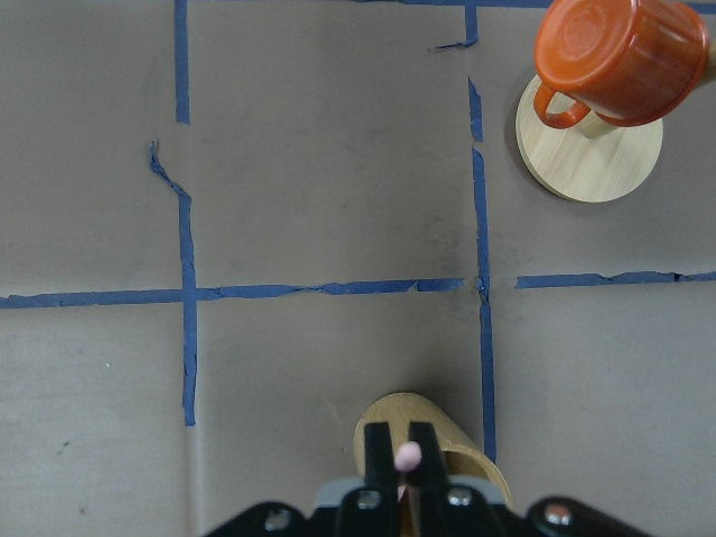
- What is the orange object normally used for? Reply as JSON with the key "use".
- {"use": "holding drinks"}
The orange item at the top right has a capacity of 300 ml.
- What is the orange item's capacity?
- 300 ml
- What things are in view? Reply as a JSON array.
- ["orange mug", "round wooden stand", "hollow tan cylinder", "blue tape", "black gripper"]
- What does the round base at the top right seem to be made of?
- It seems to be made of light-coloured wood.
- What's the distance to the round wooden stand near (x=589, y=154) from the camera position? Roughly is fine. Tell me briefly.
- It's about 43 cm away.
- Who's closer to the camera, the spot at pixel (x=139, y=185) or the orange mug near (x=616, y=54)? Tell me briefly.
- The closer one is the orange mug near (x=616, y=54).
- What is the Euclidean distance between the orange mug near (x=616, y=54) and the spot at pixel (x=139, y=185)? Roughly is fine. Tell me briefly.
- About 34 cm.
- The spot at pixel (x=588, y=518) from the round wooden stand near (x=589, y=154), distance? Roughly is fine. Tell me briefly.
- Roughly 38 cm.
